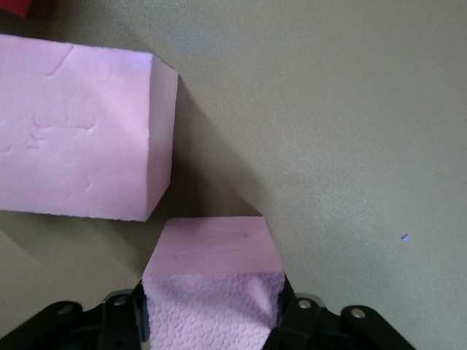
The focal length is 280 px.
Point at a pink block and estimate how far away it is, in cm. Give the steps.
Position in the image: (86, 112)
Opposite edges: (76, 215), (90, 46)
Apparent span = √((90 - 76)² + (215 - 46)²) = 170 px
True span ≈ 6.2 cm
Distance from the camera = focal length · true span / apparent span = 280 · 6.2 / 170 = 10.2 cm
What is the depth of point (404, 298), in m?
0.201
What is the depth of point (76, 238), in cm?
17.6
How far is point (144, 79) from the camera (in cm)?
9.8
